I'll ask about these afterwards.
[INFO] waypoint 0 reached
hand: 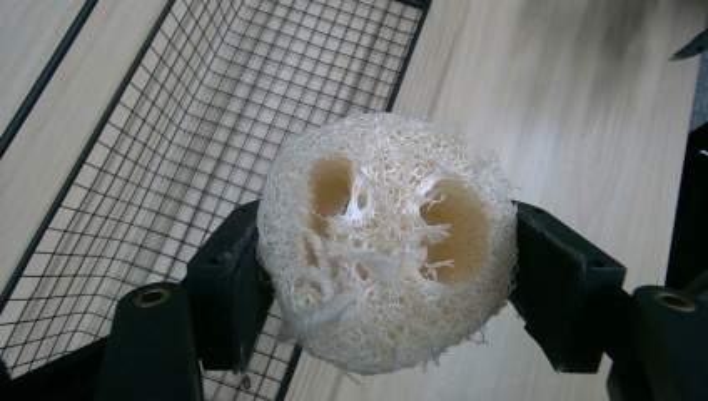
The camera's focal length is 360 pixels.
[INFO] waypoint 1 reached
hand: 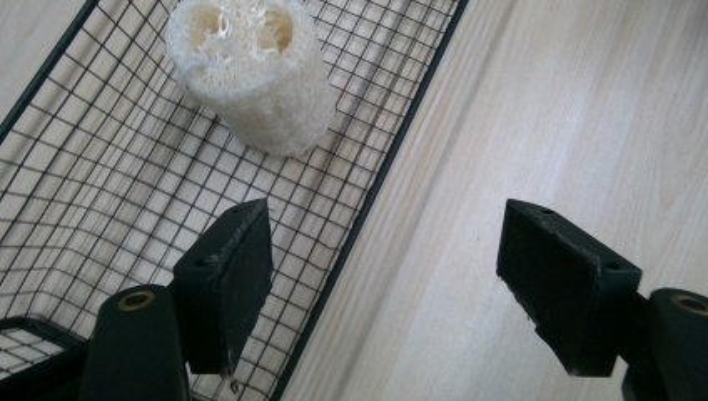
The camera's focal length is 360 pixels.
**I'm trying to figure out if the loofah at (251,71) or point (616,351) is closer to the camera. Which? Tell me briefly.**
It's point (616,351).

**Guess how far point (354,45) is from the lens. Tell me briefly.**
It's 23.7 cm away.

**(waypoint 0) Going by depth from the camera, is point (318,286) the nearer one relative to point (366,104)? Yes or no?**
yes

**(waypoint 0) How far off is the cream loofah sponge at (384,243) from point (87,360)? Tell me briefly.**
My estimate is 5.7 cm.

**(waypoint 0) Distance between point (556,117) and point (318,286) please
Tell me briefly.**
They're about 29.2 cm apart.

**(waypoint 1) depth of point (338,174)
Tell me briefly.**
About 22.3 cm from the camera.

